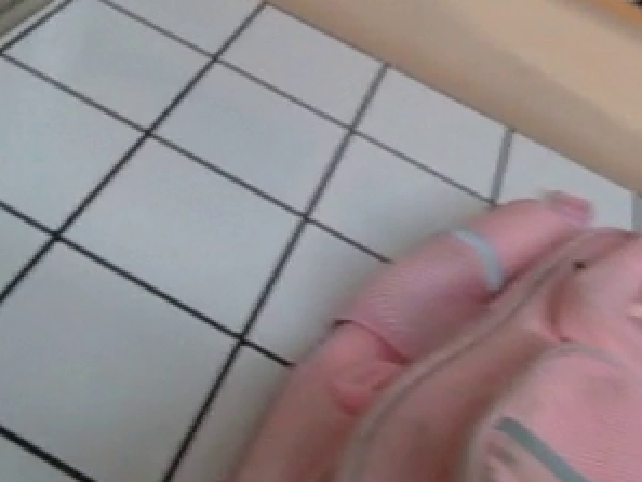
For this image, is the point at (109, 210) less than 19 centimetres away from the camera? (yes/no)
No
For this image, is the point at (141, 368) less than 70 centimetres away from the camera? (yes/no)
Yes
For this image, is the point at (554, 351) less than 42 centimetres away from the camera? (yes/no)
Yes
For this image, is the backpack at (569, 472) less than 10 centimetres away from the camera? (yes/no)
No
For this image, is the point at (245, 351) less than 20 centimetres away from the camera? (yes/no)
No
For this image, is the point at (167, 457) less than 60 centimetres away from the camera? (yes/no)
Yes
